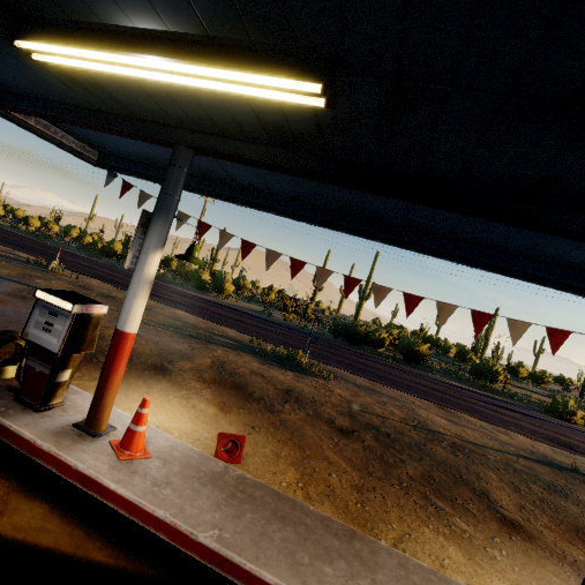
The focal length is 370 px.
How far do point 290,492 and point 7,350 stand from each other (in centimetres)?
578

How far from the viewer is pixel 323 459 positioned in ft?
22.0

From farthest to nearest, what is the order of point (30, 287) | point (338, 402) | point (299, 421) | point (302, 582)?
point (30, 287), point (338, 402), point (299, 421), point (302, 582)

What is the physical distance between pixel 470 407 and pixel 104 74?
15965mm

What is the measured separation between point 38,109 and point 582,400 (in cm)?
4668

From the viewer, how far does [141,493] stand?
3889 millimetres

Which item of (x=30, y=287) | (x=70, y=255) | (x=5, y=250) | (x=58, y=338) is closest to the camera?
(x=58, y=338)

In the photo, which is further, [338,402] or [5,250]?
[5,250]

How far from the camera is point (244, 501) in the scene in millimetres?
4422

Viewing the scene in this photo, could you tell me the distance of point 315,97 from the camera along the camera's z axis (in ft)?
8.66

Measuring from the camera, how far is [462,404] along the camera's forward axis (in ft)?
50.2

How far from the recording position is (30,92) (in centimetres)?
499

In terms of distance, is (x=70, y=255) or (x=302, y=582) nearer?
(x=302, y=582)

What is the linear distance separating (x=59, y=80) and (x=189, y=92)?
79.2 inches

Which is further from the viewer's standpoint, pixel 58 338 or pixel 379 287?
pixel 379 287

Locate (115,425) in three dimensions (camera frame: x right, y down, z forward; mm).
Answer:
(-2478, 1851, 5026)

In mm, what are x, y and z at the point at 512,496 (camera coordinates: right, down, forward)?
(4318, 4031, 7825)

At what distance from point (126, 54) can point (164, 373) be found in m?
6.51

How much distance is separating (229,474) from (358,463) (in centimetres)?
310

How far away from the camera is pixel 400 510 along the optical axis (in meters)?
5.92

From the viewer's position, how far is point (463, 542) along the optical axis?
224 inches

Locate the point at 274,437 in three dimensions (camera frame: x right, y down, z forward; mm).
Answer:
(-366, 2659, 6847)

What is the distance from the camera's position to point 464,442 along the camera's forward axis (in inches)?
407
